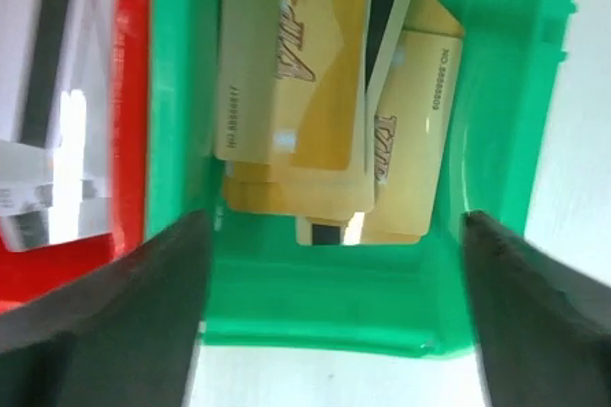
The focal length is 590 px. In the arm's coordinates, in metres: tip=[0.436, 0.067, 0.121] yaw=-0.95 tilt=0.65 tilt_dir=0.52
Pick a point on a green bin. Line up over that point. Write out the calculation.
Green bin: pixel (345, 298)
Going straight down, the gripper lands at: (320, 144)
Error right in the image ≈ 0.011 m
Error up in the image ≈ -0.064 m
Image right, in the arm's axes = (cos(yaw), sin(yaw)) = (cos(-0.95), sin(-0.95)) = (0.582, -0.813)
Image up, in the arm's axes = (-sin(yaw), cos(yaw)) = (0.813, 0.582)
Move = error right × image right + error up × image up = 0.011 × (0.582, -0.813) + (-0.064) × (0.813, 0.582) = (-0.046, -0.046) m
New position = tip + move = (0.436, 0.067) + (-0.046, -0.046) = (0.390, 0.021) m
Length of the move = √((-0.046)² + (-0.046)²) = 0.065 m
Lined up already (within 0.02 m)? 0.065 ≥ 0.02, so no
